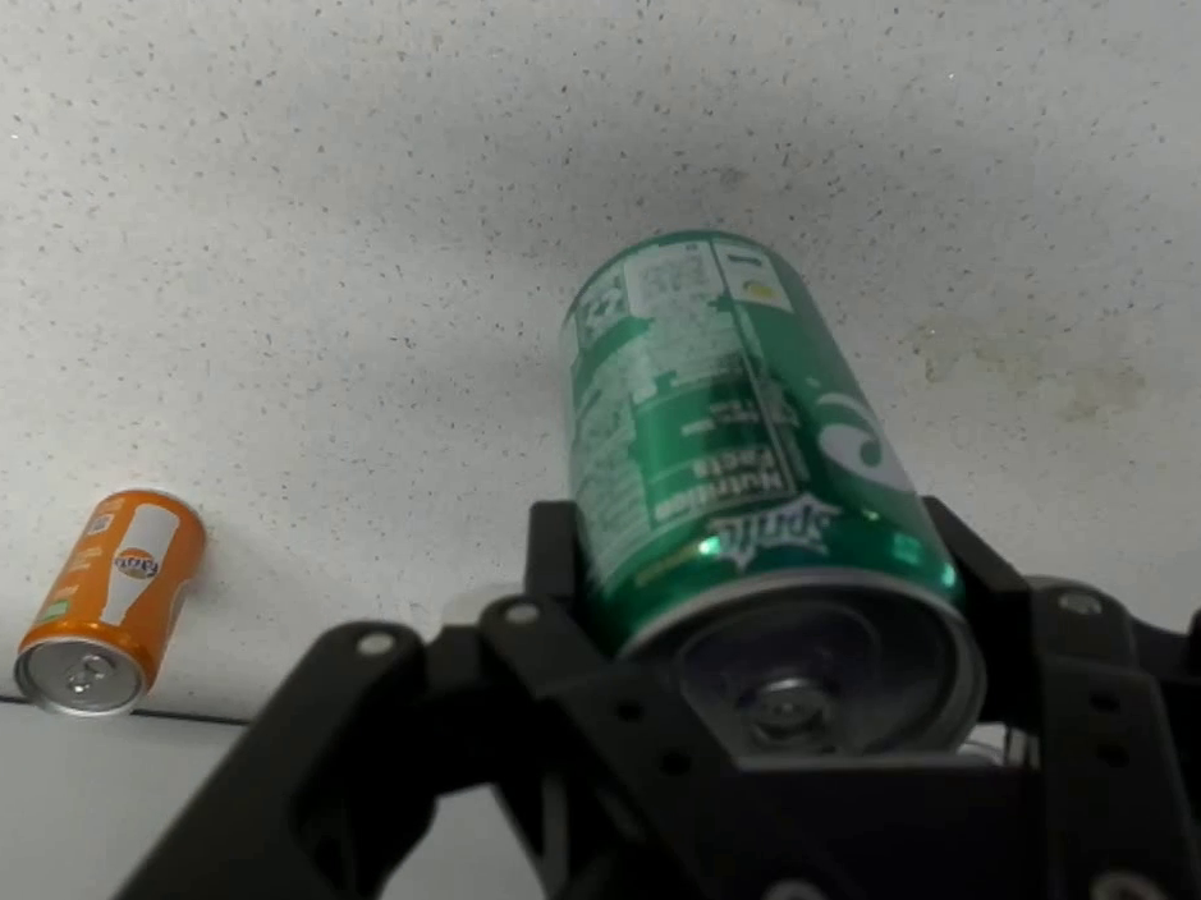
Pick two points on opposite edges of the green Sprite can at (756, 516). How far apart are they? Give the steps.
Actual span ≈ 5.3 cm
Edge pixels: (590, 606), (888, 447)
Apparent span = √((888 - 590)² + (606 - 447)²) = 338 px
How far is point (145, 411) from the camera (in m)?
0.447
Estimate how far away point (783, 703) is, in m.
0.134
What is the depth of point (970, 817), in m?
0.087
